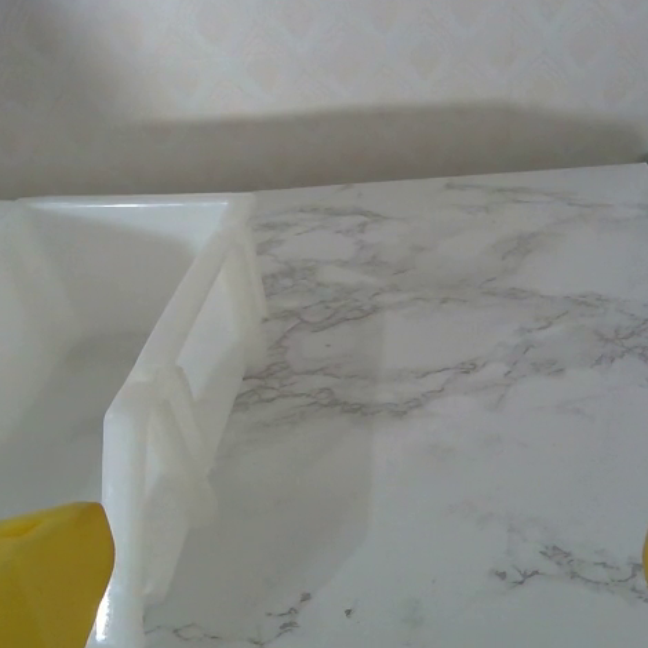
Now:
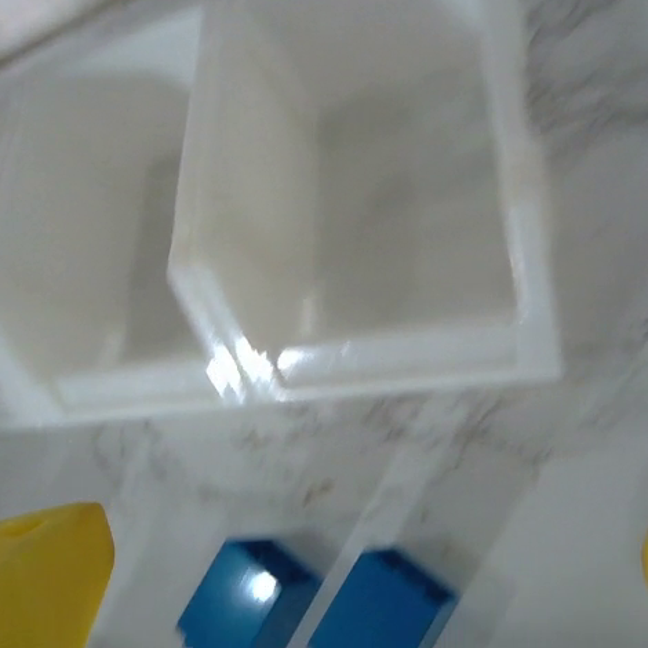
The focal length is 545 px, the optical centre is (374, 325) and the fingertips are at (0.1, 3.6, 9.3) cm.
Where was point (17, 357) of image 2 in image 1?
out of view
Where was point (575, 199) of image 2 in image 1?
[269, 466]
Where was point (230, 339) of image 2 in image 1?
out of view
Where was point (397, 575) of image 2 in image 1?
out of view
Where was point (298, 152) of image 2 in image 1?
[30, 357]
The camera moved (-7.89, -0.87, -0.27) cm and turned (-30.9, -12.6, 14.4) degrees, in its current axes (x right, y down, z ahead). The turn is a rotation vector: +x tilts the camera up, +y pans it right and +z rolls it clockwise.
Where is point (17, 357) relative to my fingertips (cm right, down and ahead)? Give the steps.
Same point in image 1: out of view, so can't triangulate
Estimated depth ≈ 24.8 cm
Right of the camera ≈ -16.5 cm
Down from the camera ≈ 1.5 cm
Offset = (right, down, depth) − fingertips = (-16.5, 1.5, 24.8) − (0.1, 3.6, 9.3) = (-16.6, -2.1, 15.5) cm
Is that point where the fingertips would close? no
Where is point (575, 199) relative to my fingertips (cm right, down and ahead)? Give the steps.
Same point in image 1: (269, 466)
Lens distortion: small
Without the rotation = (269, 466) rotated by (30.9, 12.6, -14.4) degrees = (392, 173)
Shift in x = 392 − 575 = -183 px
Pixels from centre = 392 − 374 = 18 px
Depth = (focal length × move right − pixels from centre × move ahead) ÷ shift = (545 × (-7.89) − 18 × (-0.27)) ÷ (-183) = (-4300.05 − (-4.86)) ÷ (-183) = -4295.19 ÷ (-183) = 23.5 cm
Right of the camera = (x − centre x) × depth ÷ focal length = (575 − 374) × 23.5 ÷ 545 = 8.7 cm
Down from the camera = (y − centre y) × depth ÷ focal length = (199 − 325) × 23.5 ÷ 545 = -5.4 cm
Offset = (right, down, depth) − fingertips = (8.7, -5.4, 23.5) − (0.1, 3.6, 9.3) = (8.6, -9.0, 14.2) cm
Is that point where the fingertips would close? no
